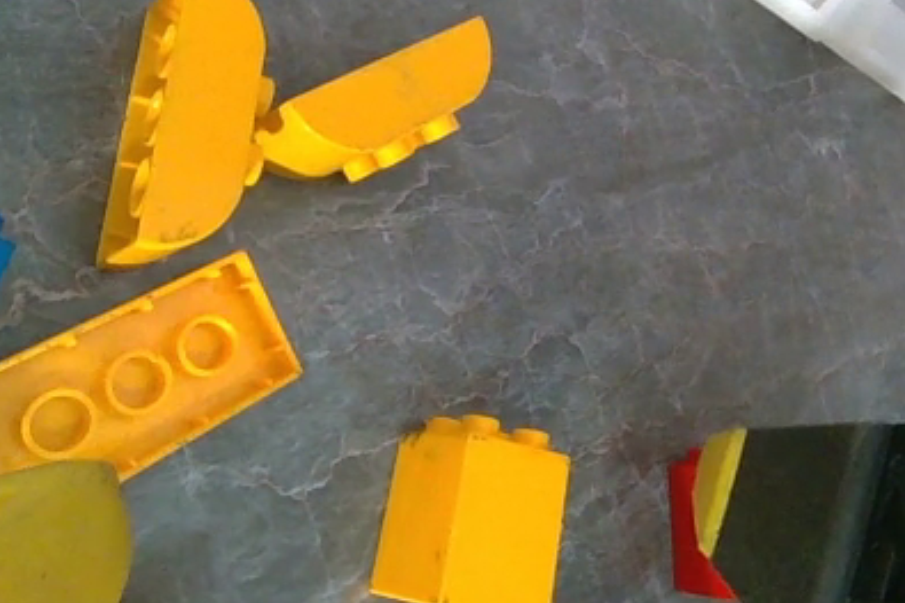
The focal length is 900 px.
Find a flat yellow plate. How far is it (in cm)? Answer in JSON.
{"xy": [117, 386], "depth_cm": 18.3}
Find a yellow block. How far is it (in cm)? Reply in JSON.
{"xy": [473, 523], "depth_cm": 20.5}
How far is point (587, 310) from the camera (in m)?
0.284
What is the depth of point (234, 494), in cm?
20.3
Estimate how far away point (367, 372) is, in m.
0.230
